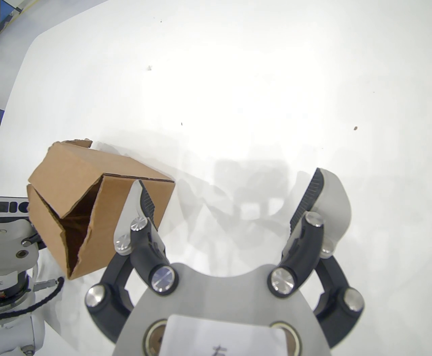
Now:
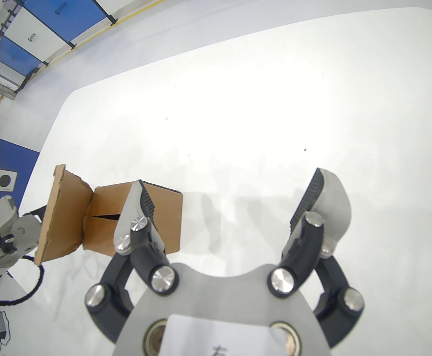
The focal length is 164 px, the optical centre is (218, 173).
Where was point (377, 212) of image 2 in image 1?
out of view
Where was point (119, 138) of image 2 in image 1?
[93, 91]
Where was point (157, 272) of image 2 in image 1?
on the gripper
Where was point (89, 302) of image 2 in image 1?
on the gripper
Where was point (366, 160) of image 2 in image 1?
out of view
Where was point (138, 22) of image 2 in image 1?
out of view
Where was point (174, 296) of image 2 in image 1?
on the gripper
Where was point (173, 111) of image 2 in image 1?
[164, 53]
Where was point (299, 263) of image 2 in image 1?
on the gripper
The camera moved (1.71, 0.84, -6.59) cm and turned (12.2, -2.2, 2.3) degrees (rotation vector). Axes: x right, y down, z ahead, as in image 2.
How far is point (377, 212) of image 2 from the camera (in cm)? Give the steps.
Match in image 1: out of view, so can't triangulate
Depth ≈ 15.9 cm
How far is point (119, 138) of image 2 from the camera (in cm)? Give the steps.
Match in image 1: (93, 91)
Lens distortion: too large to triangulate
Depth ≈ 35.2 cm
